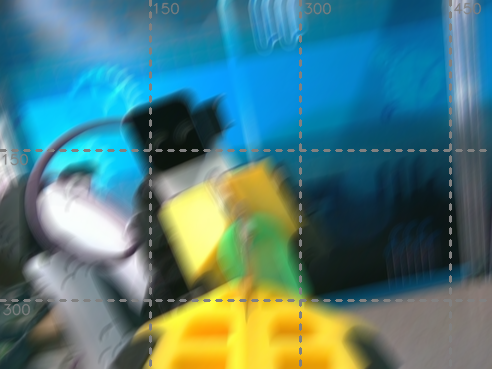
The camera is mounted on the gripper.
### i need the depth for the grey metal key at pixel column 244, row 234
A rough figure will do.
9 cm, roughly.

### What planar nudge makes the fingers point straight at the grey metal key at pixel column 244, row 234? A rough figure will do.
Move 0 cm to the left and 2 cm up to align with the grey metal key at pixel column 244, row 234.

